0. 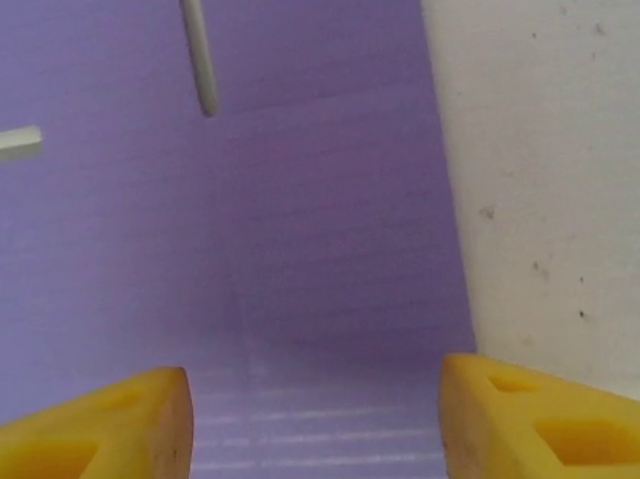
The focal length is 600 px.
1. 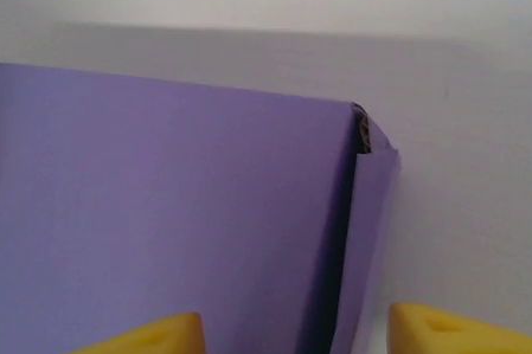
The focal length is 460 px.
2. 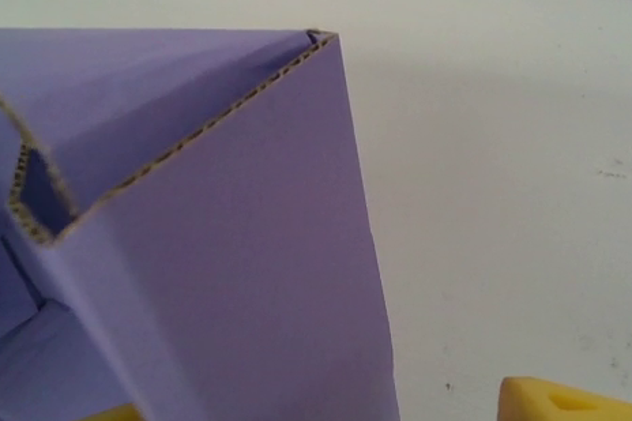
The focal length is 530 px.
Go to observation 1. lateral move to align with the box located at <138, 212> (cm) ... left: 4.1
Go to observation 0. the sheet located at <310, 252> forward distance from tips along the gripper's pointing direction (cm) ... 1.7
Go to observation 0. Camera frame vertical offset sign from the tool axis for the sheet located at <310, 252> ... up
